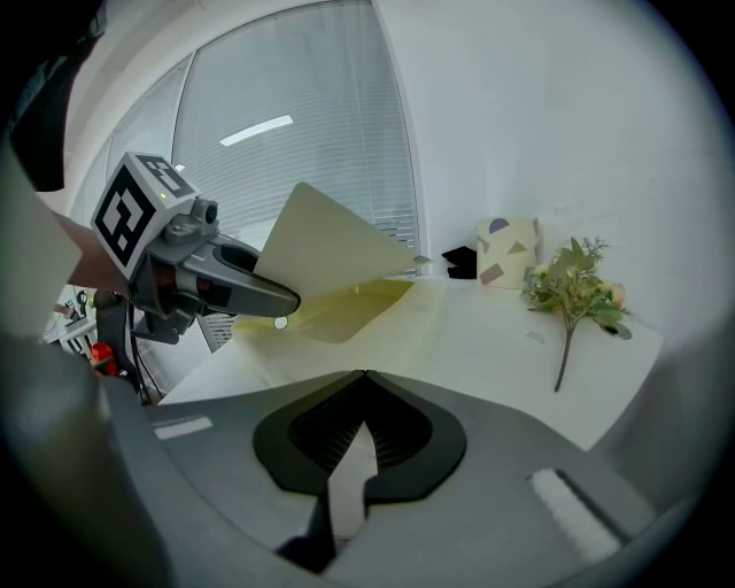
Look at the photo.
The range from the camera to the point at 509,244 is 34.9 centimeters.
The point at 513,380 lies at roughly 14.3 centimeters from the camera.
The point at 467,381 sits 16.2 centimeters from the camera.
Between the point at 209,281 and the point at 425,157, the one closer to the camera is the point at 209,281.
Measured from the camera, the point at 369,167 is 53.4 centimeters away.
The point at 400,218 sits 58.3 centimeters from the camera.
